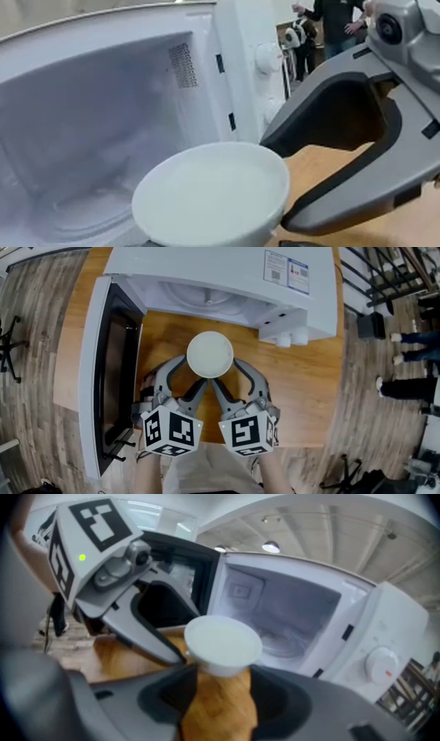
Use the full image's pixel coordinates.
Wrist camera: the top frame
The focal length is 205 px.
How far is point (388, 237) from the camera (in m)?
0.17
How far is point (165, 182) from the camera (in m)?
0.12
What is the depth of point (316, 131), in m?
0.15
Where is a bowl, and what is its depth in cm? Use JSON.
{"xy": [211, 198], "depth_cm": 11.8}
